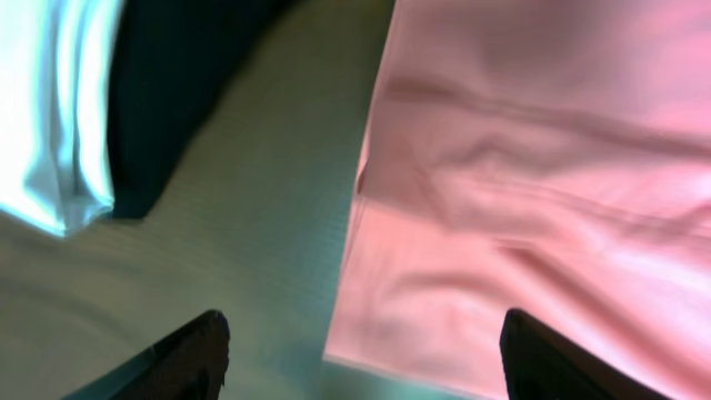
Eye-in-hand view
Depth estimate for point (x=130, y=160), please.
17.5cm
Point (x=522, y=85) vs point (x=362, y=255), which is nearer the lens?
point (x=522, y=85)
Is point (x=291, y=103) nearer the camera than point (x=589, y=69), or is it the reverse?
point (x=589, y=69)
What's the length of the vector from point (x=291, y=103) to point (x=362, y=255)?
9.0cm
